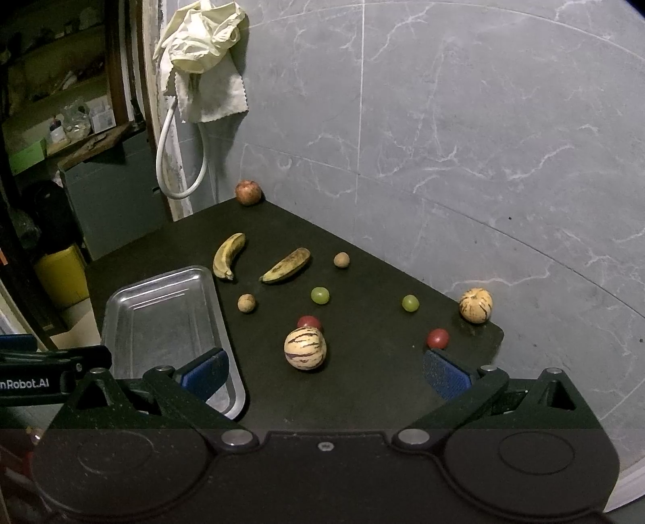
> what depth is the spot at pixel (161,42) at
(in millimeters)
521 millimeters
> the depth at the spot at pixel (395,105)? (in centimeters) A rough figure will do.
39 centimeters
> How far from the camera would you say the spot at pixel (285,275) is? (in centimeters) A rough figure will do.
48 centimeters
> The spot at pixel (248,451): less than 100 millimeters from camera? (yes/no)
yes
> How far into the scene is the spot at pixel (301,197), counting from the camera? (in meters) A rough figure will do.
0.64 meters
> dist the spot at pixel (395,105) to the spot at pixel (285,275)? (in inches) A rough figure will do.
12 inches
